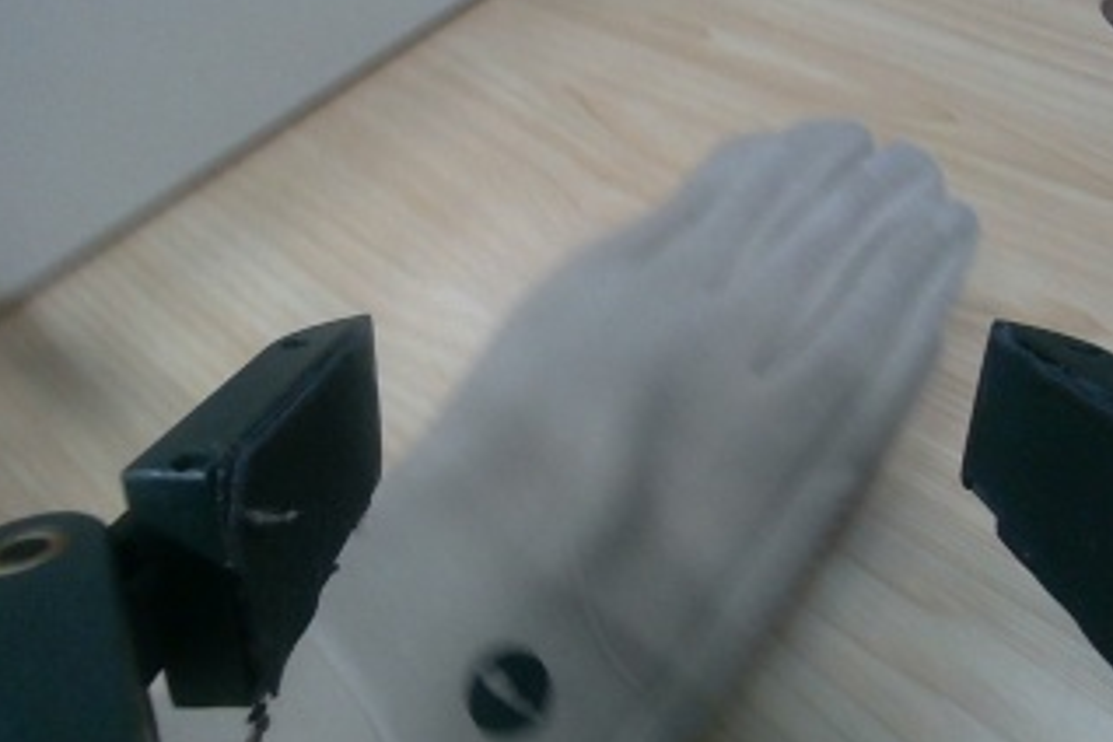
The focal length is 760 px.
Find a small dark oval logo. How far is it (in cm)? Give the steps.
Pixel: (509, 698)
Endpoints: (467, 693), (551, 693)
Span in the image = 551 - 467 = 84 px
True span ≈ 1.7 cm
Distance = focal length × true span / span in the image = 760 × 1.7 / 84 = 15.4 cm
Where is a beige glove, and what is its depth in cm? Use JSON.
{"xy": [607, 512], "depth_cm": 16.6}
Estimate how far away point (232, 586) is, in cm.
6.7
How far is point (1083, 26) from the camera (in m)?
0.29
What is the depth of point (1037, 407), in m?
0.08
